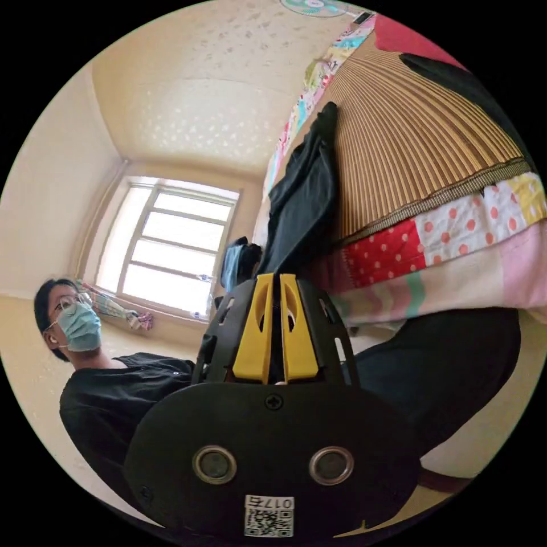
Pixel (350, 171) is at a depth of 27 cm.
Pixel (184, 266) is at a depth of 220 cm.
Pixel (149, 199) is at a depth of 210 cm.
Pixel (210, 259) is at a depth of 231 cm.
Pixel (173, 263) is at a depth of 217 cm.
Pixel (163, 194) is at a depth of 220 cm.
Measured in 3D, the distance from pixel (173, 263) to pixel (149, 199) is 135 cm.
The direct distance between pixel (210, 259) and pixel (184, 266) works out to 42 cm.
